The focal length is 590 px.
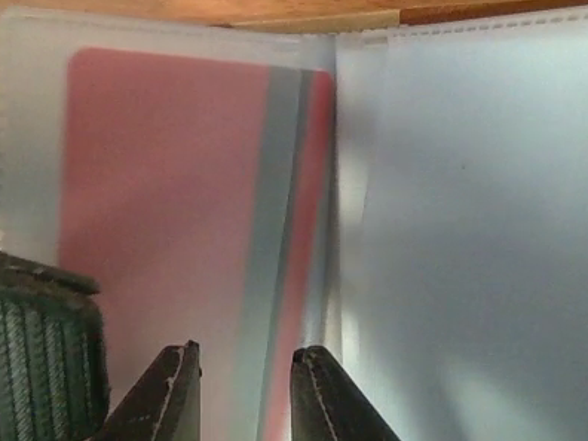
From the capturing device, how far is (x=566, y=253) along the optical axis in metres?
0.08

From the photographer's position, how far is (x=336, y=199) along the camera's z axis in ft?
0.36

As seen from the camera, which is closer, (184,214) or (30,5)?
(184,214)

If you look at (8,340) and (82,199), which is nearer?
(8,340)

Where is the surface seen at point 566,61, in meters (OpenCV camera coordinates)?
(0.033, -0.020, 0.073)

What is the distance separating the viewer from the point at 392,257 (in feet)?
0.32

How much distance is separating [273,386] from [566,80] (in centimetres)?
7.4

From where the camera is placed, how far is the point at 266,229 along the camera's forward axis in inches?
3.97

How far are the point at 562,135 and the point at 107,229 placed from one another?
62mm

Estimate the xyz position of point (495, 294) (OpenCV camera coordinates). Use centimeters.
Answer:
(2.7, 1.0, 8.3)

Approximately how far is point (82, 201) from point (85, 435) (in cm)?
3.3

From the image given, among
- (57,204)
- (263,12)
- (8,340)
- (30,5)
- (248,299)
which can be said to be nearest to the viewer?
(8,340)

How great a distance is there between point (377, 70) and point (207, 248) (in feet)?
0.13

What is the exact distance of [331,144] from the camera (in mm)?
108

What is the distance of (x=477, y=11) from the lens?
0.324ft

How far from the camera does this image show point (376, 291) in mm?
102

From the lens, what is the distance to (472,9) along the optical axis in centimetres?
9.9

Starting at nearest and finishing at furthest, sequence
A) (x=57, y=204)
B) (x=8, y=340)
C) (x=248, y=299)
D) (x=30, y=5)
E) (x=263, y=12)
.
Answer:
1. (x=8, y=340)
2. (x=57, y=204)
3. (x=248, y=299)
4. (x=263, y=12)
5. (x=30, y=5)

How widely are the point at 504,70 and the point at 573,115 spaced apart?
0.01 meters

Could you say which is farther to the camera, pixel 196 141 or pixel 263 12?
pixel 263 12

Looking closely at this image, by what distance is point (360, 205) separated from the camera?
10.3 cm

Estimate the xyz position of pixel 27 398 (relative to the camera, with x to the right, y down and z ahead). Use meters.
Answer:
(-0.026, 0.018, 0.057)
